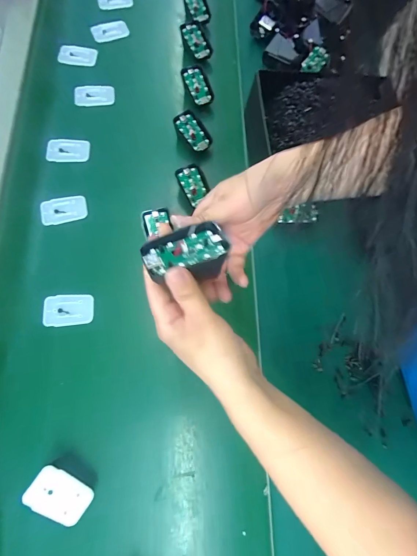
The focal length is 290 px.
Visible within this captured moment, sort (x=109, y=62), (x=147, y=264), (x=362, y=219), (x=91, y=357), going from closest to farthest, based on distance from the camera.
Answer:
(x=147, y=264)
(x=362, y=219)
(x=91, y=357)
(x=109, y=62)

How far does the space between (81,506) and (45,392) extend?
0.601ft

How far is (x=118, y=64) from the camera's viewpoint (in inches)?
22.48

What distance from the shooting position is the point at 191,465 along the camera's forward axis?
0.372m

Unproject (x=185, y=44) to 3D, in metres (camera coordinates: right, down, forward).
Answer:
(-0.043, -0.441, 0.539)

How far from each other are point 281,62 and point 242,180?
422mm

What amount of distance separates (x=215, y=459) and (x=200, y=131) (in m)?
0.506

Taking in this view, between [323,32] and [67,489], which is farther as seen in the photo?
[323,32]

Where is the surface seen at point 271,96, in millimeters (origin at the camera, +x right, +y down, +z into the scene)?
(100, -288, 452)

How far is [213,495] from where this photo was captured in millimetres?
371

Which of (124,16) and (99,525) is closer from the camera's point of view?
(99,525)

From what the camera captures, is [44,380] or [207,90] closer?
[44,380]

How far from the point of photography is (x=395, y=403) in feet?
1.338

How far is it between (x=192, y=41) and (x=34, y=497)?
74.1 cm

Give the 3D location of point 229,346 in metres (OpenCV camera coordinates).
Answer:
(0.017, 0.054, 0.224)

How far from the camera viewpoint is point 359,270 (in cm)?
45.0

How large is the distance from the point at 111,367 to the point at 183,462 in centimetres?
19.7

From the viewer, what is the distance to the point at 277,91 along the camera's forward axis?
1.484 feet

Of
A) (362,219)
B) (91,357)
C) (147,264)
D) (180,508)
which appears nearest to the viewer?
(147,264)

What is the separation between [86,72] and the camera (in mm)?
548

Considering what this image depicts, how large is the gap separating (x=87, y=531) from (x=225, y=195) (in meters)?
0.441

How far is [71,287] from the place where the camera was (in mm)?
637

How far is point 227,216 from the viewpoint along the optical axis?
0.840ft
